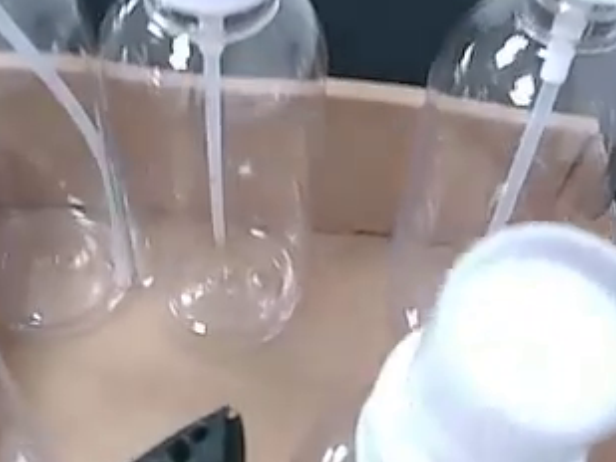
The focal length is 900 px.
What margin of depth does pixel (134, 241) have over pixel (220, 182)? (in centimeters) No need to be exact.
4 centimetres
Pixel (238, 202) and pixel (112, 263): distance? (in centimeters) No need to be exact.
5 centimetres
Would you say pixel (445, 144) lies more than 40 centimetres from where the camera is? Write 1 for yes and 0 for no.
0
